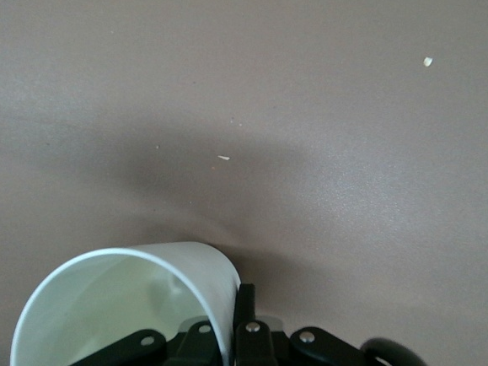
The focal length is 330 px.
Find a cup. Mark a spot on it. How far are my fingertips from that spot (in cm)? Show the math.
Where the fingertips would meet: pixel (235, 300), depth ≈ 16.4 cm
Cup: pixel (109, 293), depth ≈ 16.6 cm
Ahead = object depth − fingertip depth = 16.6 − 16.4 = 0.2 cm
Right of the fingertips ≈ -6.5 cm
Down from the fingertips ≈ -0.2 cm
Distance = √(ahead² + right² + down²) = √(0.2² + (-6.5)² + (-0.2)²) = 6.5 cm
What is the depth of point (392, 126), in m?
0.180
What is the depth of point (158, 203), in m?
0.184
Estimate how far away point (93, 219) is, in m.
0.185
